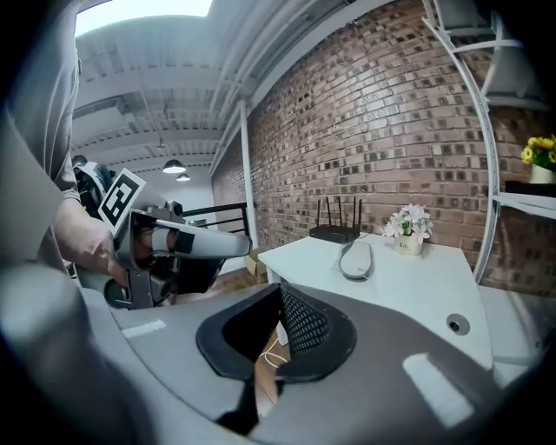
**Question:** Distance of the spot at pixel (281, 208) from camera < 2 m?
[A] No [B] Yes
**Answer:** B

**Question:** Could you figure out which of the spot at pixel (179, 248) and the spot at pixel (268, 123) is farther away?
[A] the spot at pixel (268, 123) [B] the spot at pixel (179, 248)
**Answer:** A

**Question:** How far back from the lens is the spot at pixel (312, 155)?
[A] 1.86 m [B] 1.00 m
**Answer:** B

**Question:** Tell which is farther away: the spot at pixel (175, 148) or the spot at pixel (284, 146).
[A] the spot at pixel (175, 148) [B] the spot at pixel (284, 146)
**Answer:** A

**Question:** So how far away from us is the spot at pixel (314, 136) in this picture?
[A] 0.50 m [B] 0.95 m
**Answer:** B

